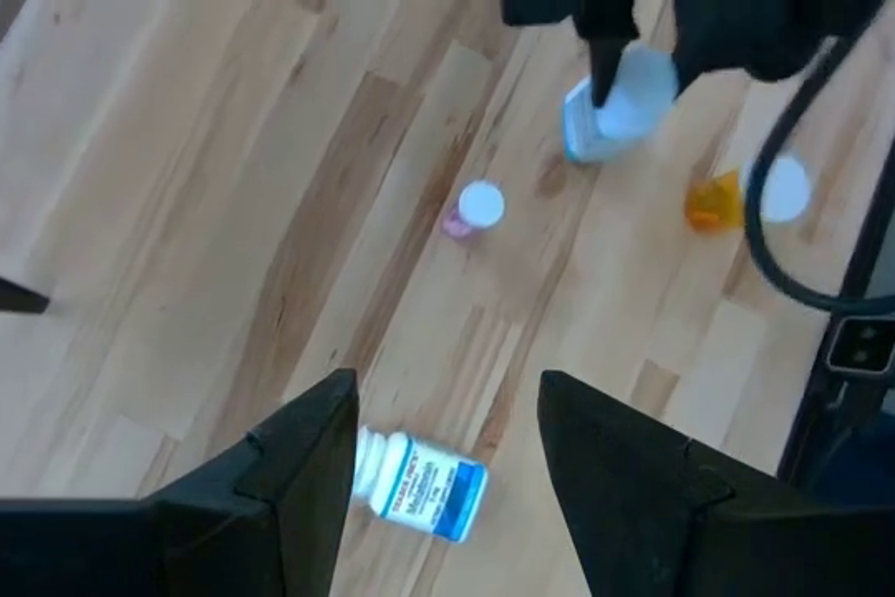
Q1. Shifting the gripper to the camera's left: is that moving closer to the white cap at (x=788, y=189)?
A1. No

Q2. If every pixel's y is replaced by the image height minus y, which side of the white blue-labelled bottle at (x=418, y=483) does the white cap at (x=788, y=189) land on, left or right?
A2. Right

